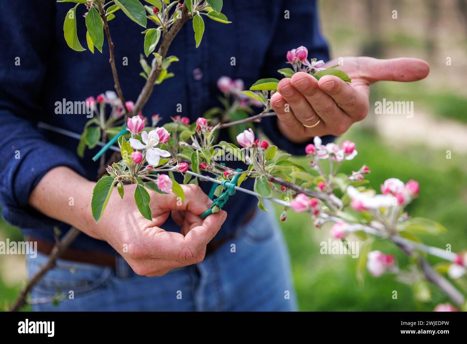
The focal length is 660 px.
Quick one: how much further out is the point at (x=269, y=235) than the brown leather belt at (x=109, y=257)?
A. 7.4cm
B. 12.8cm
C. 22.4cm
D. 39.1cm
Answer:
B
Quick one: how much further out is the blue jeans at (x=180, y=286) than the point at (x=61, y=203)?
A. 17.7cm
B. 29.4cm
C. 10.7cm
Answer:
A
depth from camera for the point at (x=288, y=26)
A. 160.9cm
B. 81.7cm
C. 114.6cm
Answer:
B
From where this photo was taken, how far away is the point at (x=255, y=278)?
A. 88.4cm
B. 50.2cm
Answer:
A
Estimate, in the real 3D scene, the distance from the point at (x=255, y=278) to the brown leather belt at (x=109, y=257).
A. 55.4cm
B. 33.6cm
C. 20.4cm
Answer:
C
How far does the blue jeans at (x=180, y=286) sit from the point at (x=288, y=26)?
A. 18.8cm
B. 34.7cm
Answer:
B
